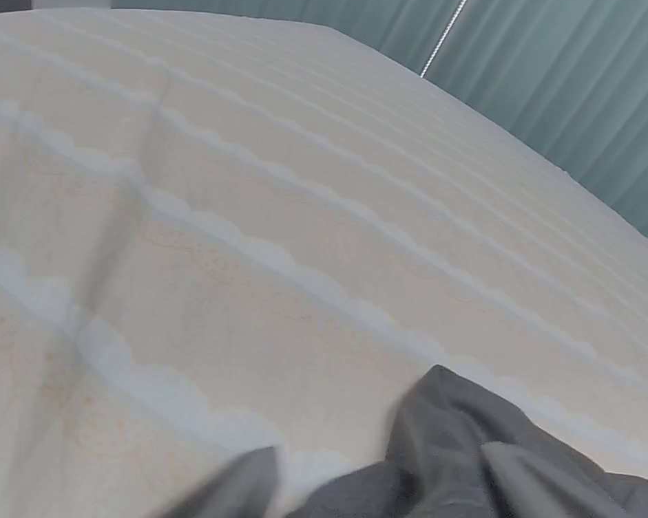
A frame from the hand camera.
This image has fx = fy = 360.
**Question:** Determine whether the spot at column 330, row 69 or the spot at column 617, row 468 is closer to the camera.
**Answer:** spot at column 617, row 468

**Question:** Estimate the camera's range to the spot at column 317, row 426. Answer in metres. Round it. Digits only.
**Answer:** 0.12

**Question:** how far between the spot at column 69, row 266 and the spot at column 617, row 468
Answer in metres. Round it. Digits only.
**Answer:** 0.29

